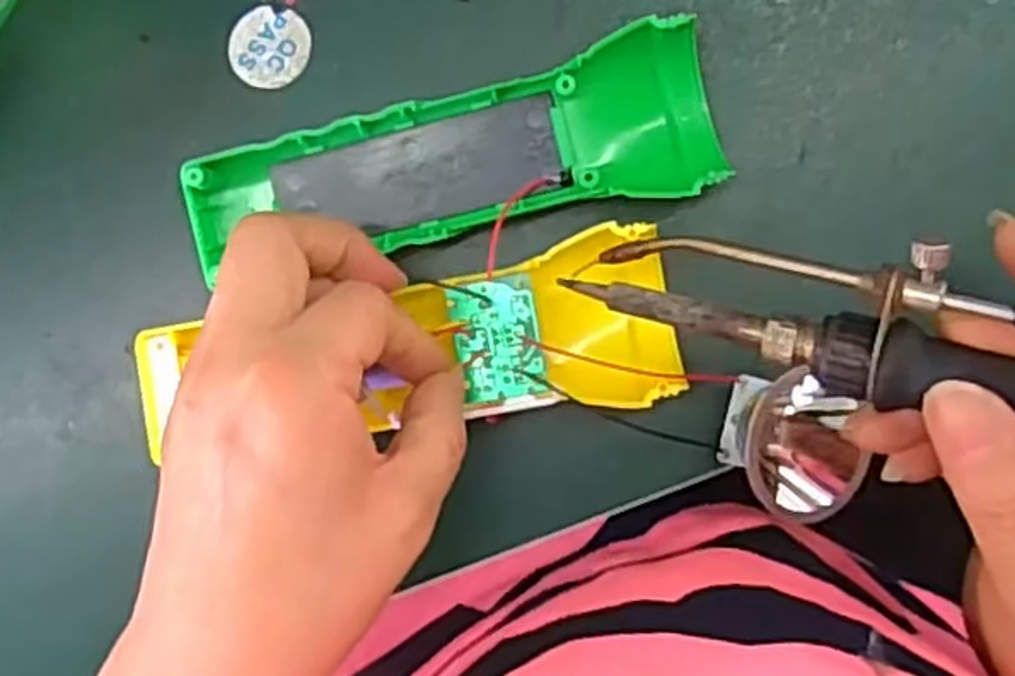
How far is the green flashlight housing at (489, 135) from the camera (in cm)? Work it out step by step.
Edges: (188, 218), (706, 97)
Physical span ~ 16.4 cm
Span in pixels = sqrt((706 - 188)**2 + (218 - 97)**2) = 532 px
Focal length ~ 1030 px
Depth = focal length * physical span / span in pixels = 1030 * 16.4 / 532 = 31.8 cm
